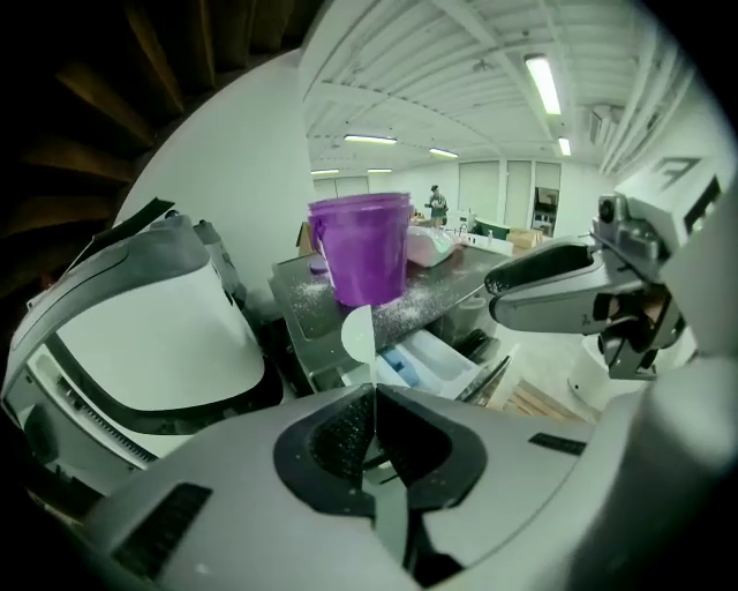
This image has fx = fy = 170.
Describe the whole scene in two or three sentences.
A wide-angle view looks past a robot's gripper toward a dark table with a purple bucket on it and white grains scattered around. Another robot arm reaches in from the right. Behind them is a bright, white-walled room with long ceiling lights and a person standing in the distance.
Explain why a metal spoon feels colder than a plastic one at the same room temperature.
Metal conducts heat away from your hand faster than plastic does.
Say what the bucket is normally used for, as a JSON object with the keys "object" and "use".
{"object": "bucket", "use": "holding and carrying liquids or loose materials"}
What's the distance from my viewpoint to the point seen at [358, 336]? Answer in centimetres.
13 cm.
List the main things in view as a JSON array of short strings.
["purple bucket", "dark table", "white powder or grains", "robot arm", "black and grey gripper", "ceiling lights", "person in the background"]
